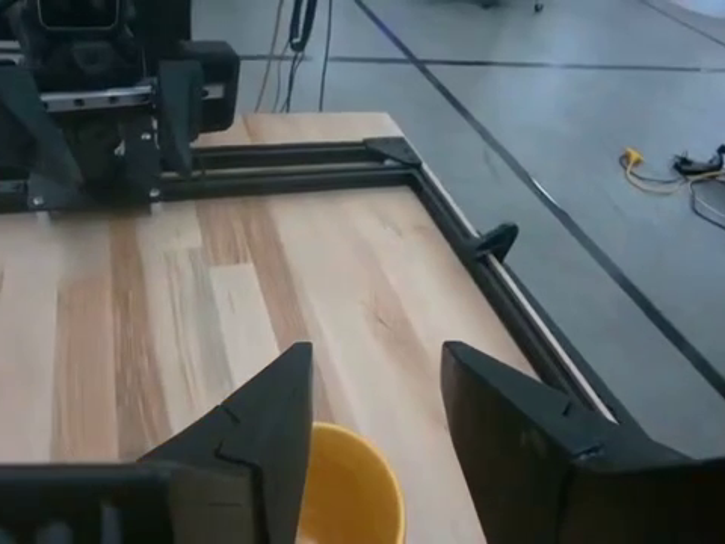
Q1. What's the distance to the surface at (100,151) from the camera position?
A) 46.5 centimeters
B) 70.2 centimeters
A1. A

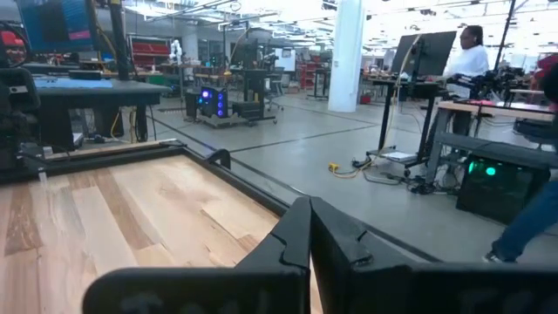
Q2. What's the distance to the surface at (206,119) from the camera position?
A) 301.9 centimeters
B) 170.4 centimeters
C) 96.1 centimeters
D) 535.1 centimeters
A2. D

